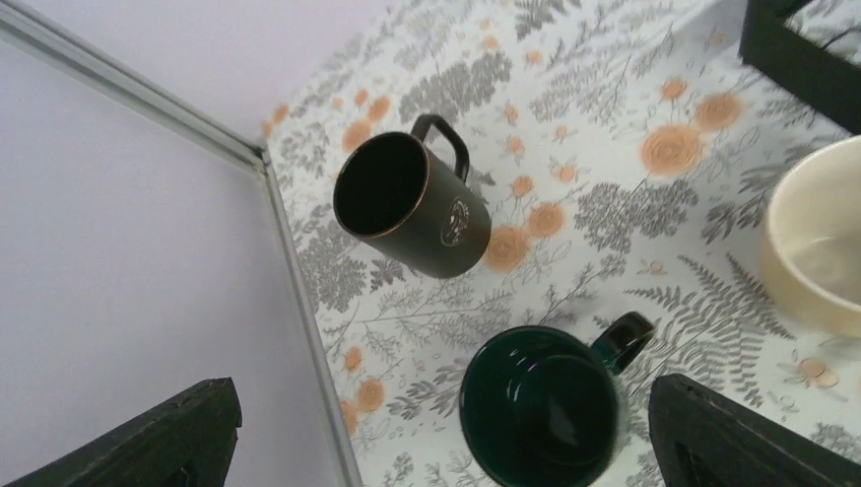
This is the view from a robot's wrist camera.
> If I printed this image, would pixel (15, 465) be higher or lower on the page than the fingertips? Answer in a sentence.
Pixel (15, 465) is lower in the image.
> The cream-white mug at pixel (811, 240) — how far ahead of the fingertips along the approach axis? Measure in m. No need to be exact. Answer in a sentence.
Projected onto the approach axis, the distance from the fingertips to the cream-white mug at pixel (811, 240) comes to 0.17 m.
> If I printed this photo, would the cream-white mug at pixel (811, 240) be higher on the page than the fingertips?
Yes.
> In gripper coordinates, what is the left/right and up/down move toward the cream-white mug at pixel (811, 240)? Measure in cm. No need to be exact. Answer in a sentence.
Aligning the claw with the cream-white mug at pixel (811, 240) in the gripper frame takes 22 cm right and 4 cm down.
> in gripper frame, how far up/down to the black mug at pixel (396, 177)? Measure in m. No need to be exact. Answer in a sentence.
For the arm to point straight at the black mug at pixel (396, 177), its up/down shift in the gripper's frame is 0.03 m down.
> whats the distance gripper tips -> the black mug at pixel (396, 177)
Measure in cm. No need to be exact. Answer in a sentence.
The black mug at pixel (396, 177) lies roughly 28 cm from the fingertips.
